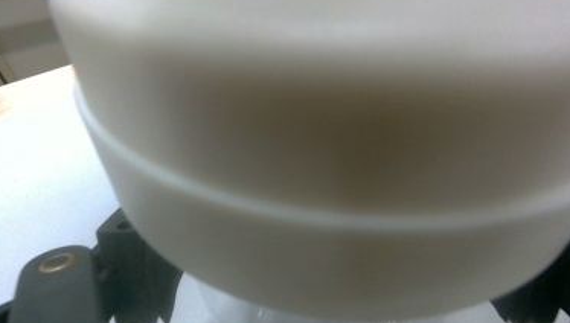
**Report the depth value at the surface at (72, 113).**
Depth: 0.222 meters.

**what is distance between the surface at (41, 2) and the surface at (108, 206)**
Roughly 1.283 meters.

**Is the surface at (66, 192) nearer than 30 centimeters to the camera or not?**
yes

